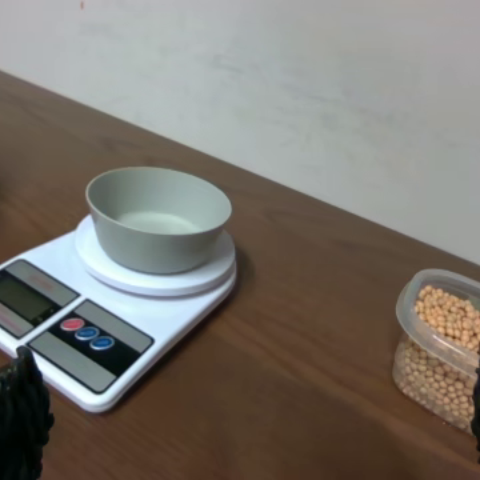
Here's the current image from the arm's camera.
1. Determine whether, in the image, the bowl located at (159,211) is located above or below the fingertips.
Above
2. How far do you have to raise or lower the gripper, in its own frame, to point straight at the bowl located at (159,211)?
78 mm down
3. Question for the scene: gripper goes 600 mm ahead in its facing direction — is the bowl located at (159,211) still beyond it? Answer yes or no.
No
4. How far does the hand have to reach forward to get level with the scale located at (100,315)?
195 mm
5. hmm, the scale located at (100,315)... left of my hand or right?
Left
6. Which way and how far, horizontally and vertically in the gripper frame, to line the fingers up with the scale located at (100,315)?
113 mm to the left, then 114 mm down
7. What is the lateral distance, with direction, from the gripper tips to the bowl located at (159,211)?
91 mm to the left
